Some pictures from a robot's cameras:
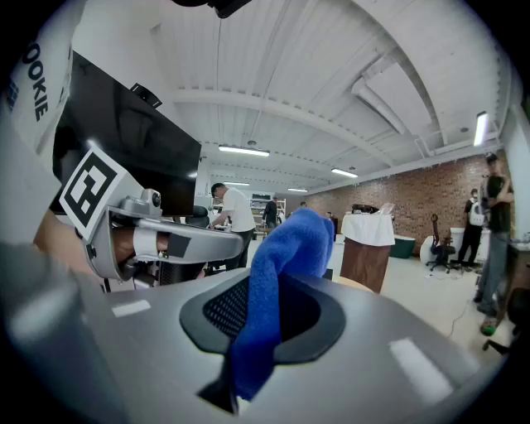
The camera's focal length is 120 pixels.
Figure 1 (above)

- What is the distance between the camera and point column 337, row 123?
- Point column 337, row 123 sits about 208 cm away.
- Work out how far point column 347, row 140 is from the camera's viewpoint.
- Roughly 227 cm.
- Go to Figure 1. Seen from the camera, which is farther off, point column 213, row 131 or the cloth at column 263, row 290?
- That would be point column 213, row 131.
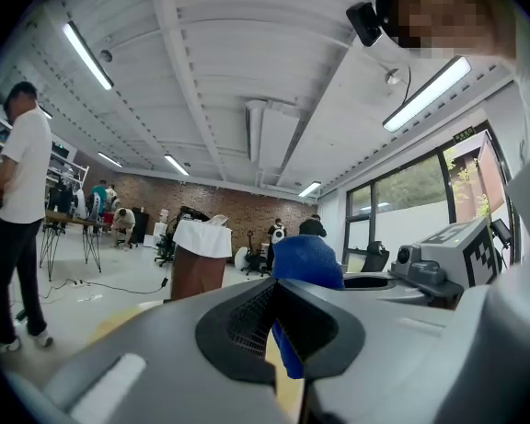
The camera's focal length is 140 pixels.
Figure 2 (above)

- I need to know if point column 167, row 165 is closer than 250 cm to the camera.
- No
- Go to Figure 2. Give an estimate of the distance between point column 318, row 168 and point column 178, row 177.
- roughly 466 cm
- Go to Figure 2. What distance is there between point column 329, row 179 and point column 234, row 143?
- Best guess: 271 cm.
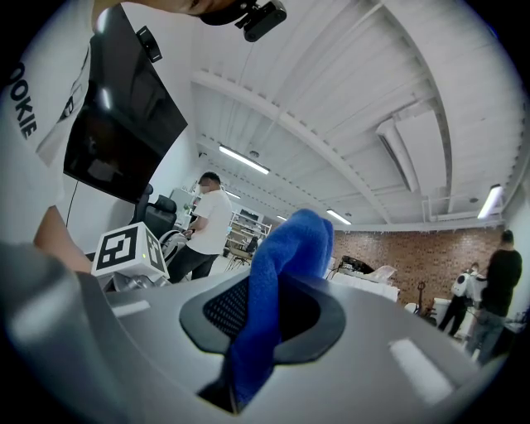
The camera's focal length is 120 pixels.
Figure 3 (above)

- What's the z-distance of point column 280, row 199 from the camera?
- Approximately 491 cm.
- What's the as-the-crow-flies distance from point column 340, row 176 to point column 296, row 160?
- Around 108 cm, point to point.
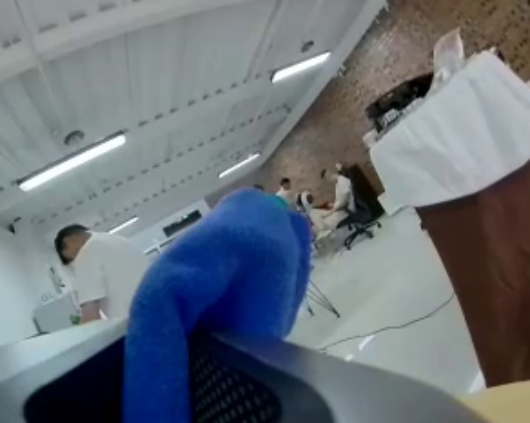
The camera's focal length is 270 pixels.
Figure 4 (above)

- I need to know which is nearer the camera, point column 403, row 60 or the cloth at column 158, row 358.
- I'd say the cloth at column 158, row 358.
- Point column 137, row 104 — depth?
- Its depth is about 269 cm.
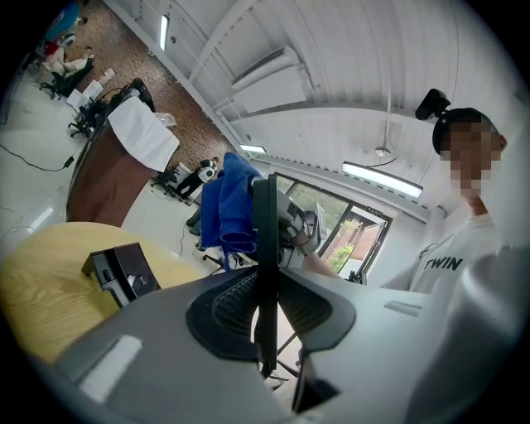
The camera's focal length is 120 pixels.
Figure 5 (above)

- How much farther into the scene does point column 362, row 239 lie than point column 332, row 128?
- Approximately 52 cm.
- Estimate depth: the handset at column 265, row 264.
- The handset at column 265, row 264 sits about 10 cm away.
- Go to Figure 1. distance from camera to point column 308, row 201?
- About 691 cm from the camera.
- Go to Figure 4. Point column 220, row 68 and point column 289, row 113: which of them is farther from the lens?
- It's point column 289, row 113.
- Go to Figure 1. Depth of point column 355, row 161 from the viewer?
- 343 cm, roughly.
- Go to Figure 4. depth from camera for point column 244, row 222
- About 11 cm.
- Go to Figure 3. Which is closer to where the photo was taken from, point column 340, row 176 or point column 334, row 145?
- Closer: point column 334, row 145
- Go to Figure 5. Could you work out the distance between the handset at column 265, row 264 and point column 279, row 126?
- approx 315 cm
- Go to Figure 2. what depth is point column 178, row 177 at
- 457 cm, roughly.
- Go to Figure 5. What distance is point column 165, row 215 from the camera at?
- Somewhere near 194 cm.
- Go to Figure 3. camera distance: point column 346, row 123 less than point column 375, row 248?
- Yes
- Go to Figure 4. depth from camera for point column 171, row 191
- It's roughly 479 cm from the lens.
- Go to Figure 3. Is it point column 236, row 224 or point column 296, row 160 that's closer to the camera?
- That would be point column 296, row 160.
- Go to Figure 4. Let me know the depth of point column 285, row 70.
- I'd estimate 338 cm.
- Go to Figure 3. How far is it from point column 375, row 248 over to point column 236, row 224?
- Around 482 cm, point to point.
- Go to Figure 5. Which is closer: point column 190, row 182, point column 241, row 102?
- Point column 241, row 102 is nearer.
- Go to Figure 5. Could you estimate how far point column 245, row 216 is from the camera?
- I'd say 11 cm.
